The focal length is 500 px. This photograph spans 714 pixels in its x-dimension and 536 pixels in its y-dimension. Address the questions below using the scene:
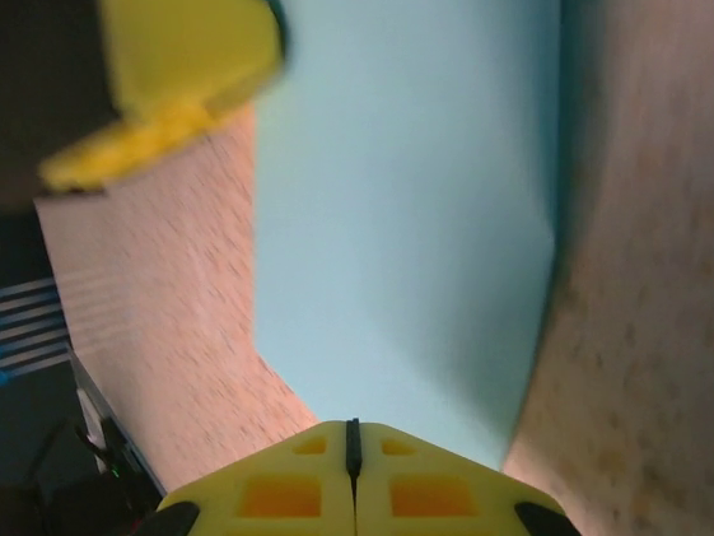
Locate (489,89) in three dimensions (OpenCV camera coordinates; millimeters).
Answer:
(21, -28, 79)

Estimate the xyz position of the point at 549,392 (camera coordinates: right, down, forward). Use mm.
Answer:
(33, 21, 85)

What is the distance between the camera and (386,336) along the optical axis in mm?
116

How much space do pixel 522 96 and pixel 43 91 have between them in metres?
0.09

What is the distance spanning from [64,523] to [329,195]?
0.42 metres

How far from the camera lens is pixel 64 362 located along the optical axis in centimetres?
67.7

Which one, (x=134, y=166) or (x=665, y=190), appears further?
(x=134, y=166)

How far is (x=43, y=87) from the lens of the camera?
96mm

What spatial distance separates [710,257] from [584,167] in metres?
0.02

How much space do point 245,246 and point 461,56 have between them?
0.10 metres

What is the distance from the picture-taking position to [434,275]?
0.10 metres

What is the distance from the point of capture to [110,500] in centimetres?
41.7

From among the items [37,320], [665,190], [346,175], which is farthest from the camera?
[37,320]

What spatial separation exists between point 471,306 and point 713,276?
0.129 feet

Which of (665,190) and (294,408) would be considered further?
(294,408)

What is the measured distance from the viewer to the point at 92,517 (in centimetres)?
40.5

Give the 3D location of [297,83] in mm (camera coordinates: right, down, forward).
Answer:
(-14, -44, 118)

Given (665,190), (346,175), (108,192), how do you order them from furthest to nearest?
(108,192), (346,175), (665,190)

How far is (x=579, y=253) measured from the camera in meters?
0.07

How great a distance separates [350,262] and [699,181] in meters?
0.07

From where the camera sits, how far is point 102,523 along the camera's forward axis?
406 mm

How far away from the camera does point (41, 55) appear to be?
0.09 metres

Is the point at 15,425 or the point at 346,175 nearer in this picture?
the point at 346,175
